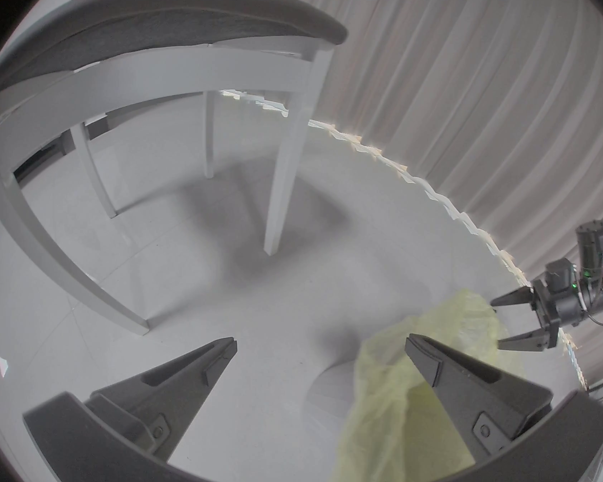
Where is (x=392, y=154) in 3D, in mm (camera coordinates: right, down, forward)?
(563, -554, 1032)

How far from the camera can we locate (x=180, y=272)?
1.235ft

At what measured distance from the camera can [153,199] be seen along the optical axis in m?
0.481

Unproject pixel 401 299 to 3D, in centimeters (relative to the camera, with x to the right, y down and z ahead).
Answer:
(28.4, 16.6, 46.9)

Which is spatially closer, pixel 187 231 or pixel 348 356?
pixel 348 356

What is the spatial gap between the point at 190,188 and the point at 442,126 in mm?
1231

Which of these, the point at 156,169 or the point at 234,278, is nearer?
the point at 234,278

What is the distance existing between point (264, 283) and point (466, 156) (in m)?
1.206

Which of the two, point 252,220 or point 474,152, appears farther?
point 474,152

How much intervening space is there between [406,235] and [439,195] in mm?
642

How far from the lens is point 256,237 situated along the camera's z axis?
1.594ft

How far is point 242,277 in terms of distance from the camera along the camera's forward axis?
0.407m

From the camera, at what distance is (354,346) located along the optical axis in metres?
0.364

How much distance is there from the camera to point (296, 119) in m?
0.225

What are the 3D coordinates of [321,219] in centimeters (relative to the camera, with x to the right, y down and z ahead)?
(6.3, -7.0, 59.0)

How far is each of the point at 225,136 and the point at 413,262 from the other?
984 millimetres

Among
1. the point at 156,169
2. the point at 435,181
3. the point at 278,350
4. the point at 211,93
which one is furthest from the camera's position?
the point at 435,181

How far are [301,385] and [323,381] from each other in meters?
0.045

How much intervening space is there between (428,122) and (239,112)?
1.189m

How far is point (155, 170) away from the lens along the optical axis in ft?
1.834

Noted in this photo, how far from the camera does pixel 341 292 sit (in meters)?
0.443

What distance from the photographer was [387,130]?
980mm

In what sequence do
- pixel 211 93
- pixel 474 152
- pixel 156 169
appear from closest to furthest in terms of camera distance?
1. pixel 211 93
2. pixel 156 169
3. pixel 474 152
